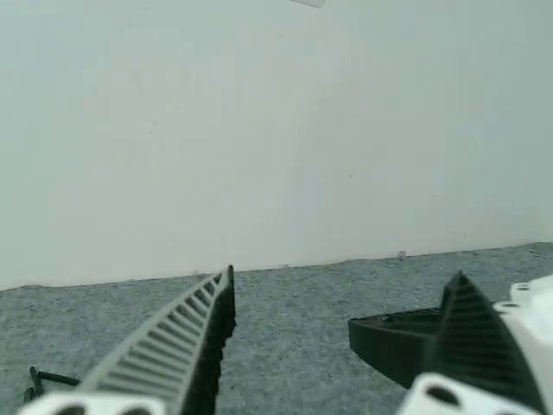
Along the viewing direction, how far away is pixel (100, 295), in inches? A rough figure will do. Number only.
17
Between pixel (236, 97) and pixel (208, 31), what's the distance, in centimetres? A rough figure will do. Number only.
7
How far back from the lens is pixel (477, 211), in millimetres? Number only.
615
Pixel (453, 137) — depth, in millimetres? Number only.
543
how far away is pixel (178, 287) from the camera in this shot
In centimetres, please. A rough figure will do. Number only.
45
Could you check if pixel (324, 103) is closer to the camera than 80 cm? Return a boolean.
True
